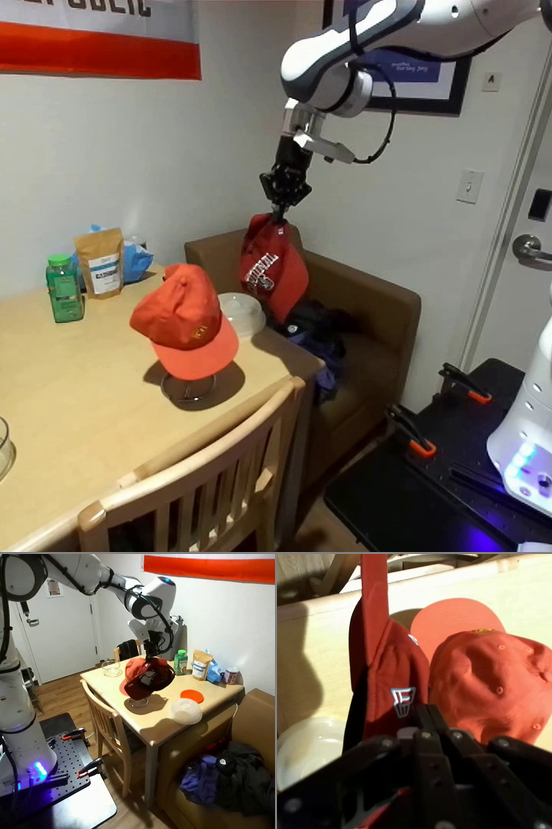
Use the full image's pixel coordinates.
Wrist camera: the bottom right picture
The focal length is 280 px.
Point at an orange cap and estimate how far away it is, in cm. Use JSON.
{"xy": [486, 672], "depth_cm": 34.8}
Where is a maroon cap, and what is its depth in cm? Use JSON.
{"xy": [392, 666], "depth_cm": 17.6}
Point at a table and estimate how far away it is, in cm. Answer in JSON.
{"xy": [333, 650], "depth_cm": 54.4}
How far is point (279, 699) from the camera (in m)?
0.551
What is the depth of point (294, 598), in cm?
124.7
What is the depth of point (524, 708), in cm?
32.8
